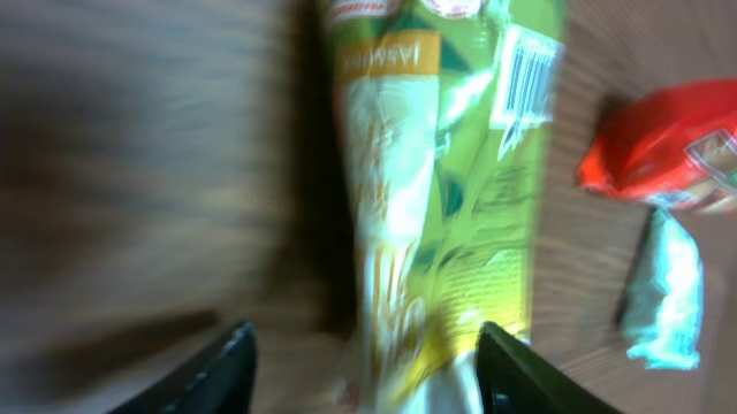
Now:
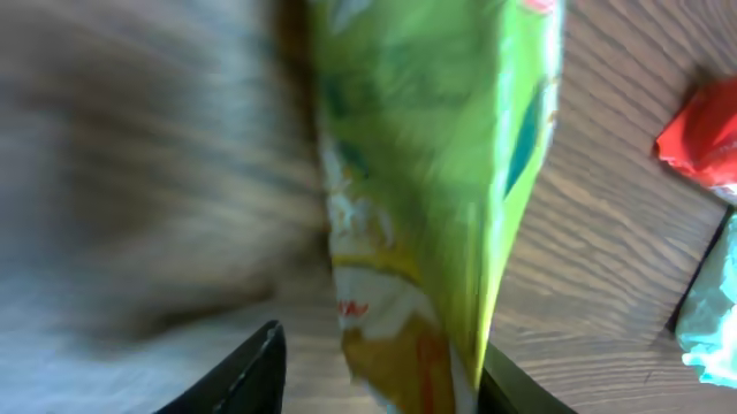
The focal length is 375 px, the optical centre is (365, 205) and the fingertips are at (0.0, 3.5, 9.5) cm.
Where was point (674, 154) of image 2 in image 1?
[596, 179]
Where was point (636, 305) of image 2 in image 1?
[584, 313]
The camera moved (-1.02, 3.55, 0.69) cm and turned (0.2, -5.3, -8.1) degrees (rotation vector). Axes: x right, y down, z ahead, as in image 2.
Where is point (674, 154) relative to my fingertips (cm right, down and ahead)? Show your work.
Match in image 1: (596, 179)
Lens distortion: small
Without the rotation = (596, 179) rotated by (-0.2, 5.3, 8.1) degrees = (648, 216)
Shift in y = 216 - 154 = 62 px
Pixels from centre = 216 - 205 = 11 px
Depth = (focal length * move down - pixels from centre * move ahead) / shift = (375 * 3.55 - 11 * 0.69) / 62 = (1331.25 - 7.59) / 62 = 1323.66 / 62 = 21.3 cm
Right of the camera ≈ 17.8 cm
Down from the camera ≈ -2.9 cm
From the fingertips = (right, down, depth) - fingertips = (17.8, -2.9, 21.3) - (0.0, 3.5, 9.5) = (17.8, -6.4, 11.8) cm
Between the fingers? no
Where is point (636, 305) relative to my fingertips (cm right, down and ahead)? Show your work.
Match in image 1: (584, 313)
Lens distortion: small
Without the rotation = (584, 313) rotated by (-0.2, 5.3, 8.1) degrees = (614, 355)
Shift in y = 355 - 305 = 50 px
Pixels from centre = 355 - 205 = 150 px
Depth = (focal length * move down - pixels from centre * move ahead) / shift = (375 * 3.55 - 150 * 0.69) / 50 = (1331.25 - 103.5) / 50 = 1227.75 / 50 = 24.6 cm
Right of the camera ≈ 18.0 cm
Down from the camera ≈ 6.7 cm
From the fingertips = (right, down, depth) - fingertips = (18.0, 6.7, 24.6) - (0.0, 3.5, 9.5) = (18.0, 3.2, 15.1) cm
Between the fingers? no
